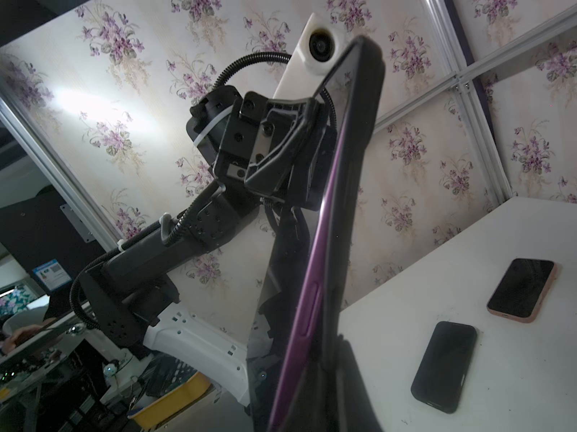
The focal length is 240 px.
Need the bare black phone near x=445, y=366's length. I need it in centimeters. 14.7
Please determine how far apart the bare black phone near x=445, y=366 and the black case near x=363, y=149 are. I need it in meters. 0.461
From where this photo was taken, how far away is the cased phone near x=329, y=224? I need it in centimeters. 8.2
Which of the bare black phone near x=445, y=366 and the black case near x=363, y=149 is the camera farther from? bare black phone
